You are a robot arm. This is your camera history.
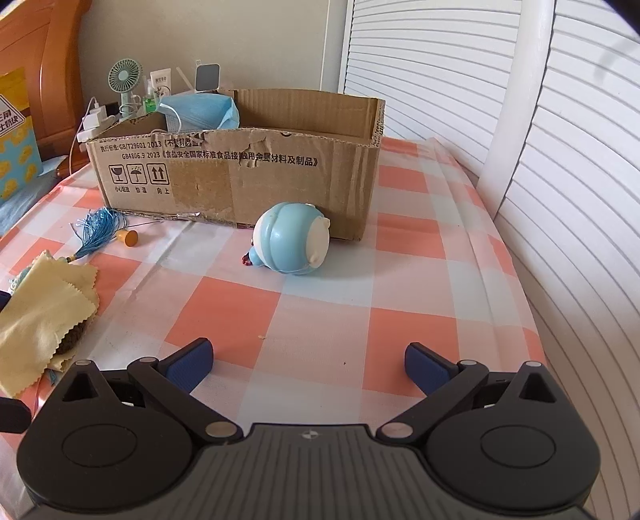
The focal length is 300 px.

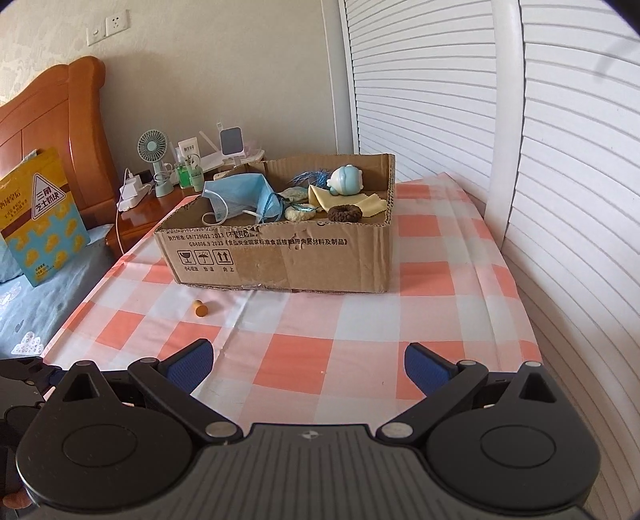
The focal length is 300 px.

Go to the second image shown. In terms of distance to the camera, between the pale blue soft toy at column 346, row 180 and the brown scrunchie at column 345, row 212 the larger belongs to the pale blue soft toy.
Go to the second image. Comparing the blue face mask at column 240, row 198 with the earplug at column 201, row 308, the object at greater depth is the blue face mask.
